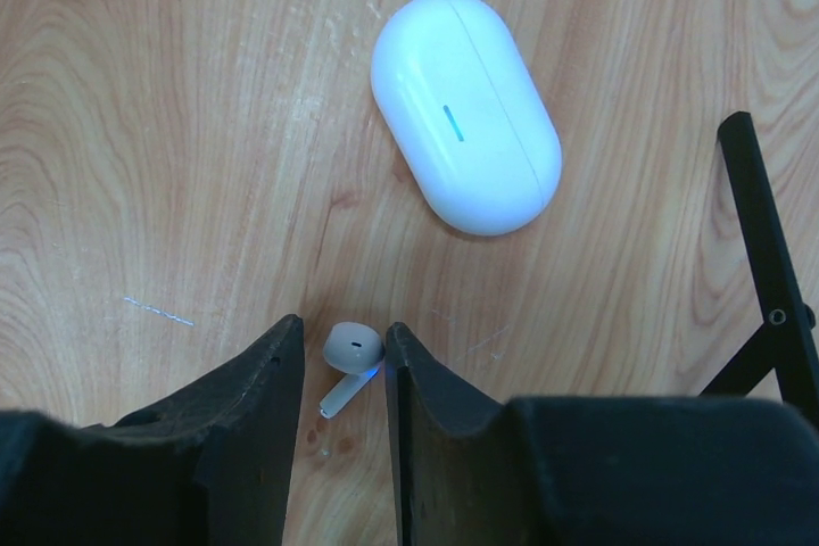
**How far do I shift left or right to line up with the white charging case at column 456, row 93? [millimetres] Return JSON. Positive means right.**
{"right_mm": 30}

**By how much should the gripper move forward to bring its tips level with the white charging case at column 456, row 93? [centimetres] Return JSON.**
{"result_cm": 3.2}

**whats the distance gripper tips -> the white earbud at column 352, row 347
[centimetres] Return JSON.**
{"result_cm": 0.8}

